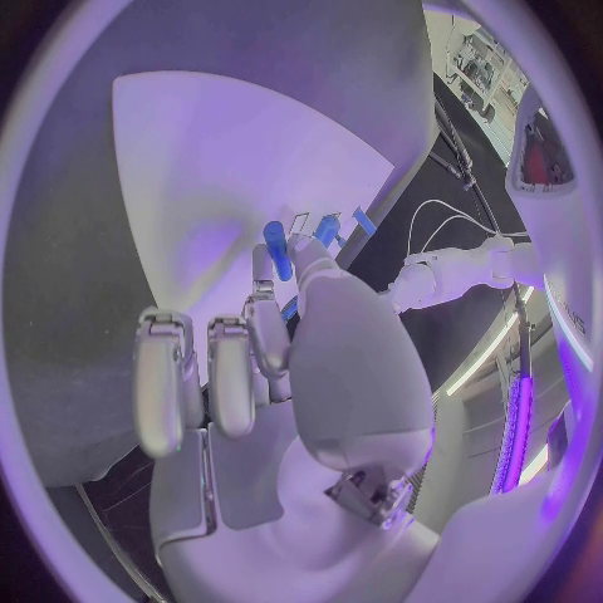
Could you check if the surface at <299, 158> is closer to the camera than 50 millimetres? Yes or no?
No
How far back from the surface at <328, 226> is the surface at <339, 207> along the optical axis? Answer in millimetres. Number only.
53
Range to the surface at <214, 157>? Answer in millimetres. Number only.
65
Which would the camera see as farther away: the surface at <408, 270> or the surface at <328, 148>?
surface at <408, 270>
